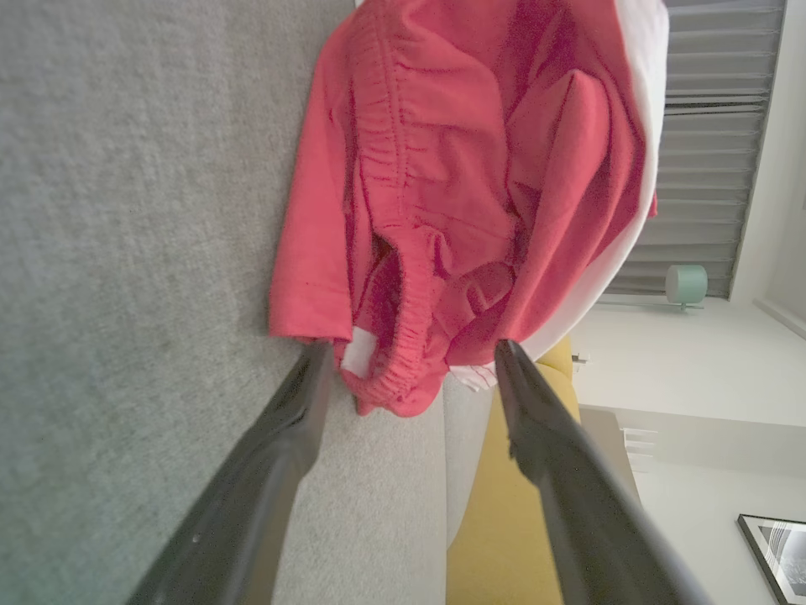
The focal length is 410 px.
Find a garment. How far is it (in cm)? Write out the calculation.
Location: (463, 168)
Endpoints: (290, 191), (650, 217)
Span in pixels = sqrt((650 - 290)^2 + (217 - 191)^2) = 361 px
Real span: about 12.1 cm
Depth = focal length * real span / span in pixels = 410 * 12.1 / 361 = 13.7 cm
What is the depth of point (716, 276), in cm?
326.0
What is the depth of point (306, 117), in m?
0.144
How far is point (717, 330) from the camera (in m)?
2.700
